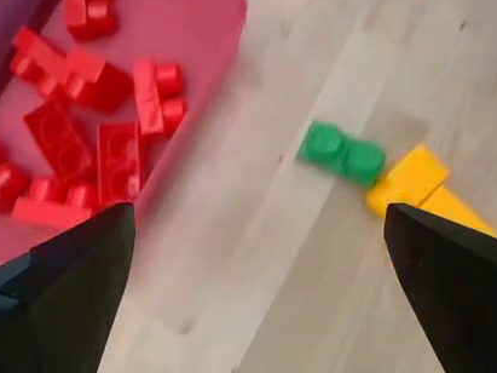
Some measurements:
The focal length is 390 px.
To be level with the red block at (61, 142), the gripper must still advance 20 cm.
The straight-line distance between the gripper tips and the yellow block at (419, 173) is 23 cm.
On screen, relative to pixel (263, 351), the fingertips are higher.
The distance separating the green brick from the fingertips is 20 cm.
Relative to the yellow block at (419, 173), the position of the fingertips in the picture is lower.
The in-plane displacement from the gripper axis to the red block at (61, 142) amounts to 14 cm to the left and 4 cm down.
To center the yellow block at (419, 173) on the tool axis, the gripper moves 14 cm to the right and 6 cm down.
